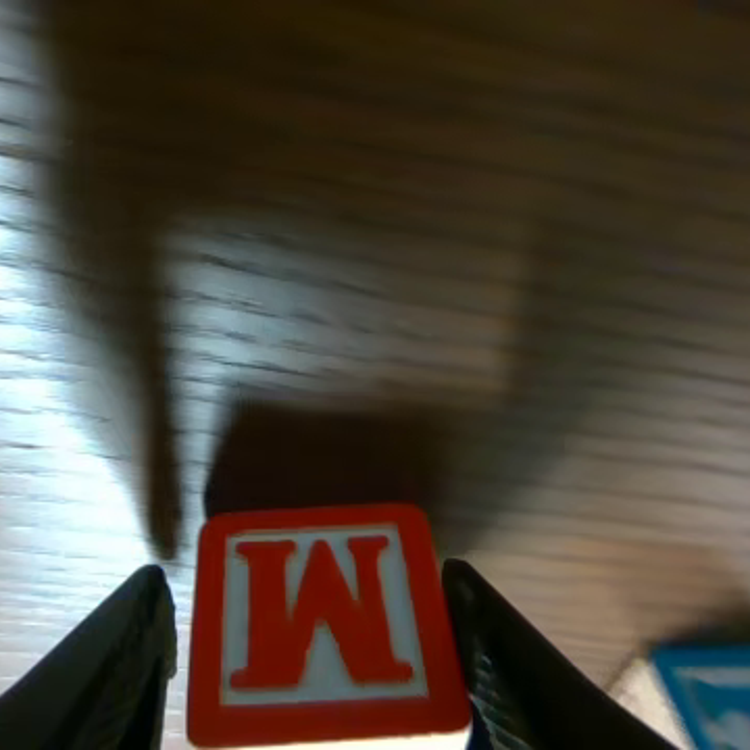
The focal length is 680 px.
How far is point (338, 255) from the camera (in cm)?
6.7
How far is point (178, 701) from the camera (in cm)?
12.4
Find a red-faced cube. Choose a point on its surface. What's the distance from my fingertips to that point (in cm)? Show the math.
Where the fingertips would meet: at (290, 620), depth ≈ 9.5 cm
Red-faced cube: at (323, 644), depth ≈ 7.4 cm
Forward = object depth − fingertip depth = 7.4 − 9.5 = -2.1 cm
Right of the fingertips ≈ 0.4 cm
Down from the fingertips ≈ -0.5 cm
Straight-line distance = √(forward² + right² + down²) = √((-2.1)² + 0.4² + (-0.5)²) = 2.2 cm
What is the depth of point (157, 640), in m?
0.085
